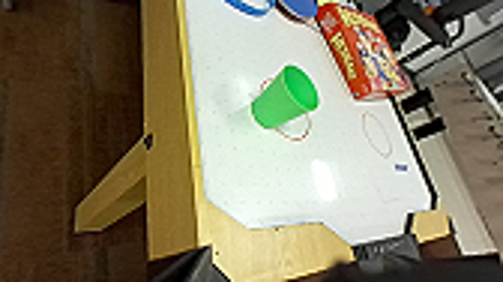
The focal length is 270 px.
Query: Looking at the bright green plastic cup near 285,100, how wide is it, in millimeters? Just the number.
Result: 57
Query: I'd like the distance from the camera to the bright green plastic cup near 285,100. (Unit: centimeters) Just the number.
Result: 39.0
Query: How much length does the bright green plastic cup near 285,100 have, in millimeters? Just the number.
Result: 109
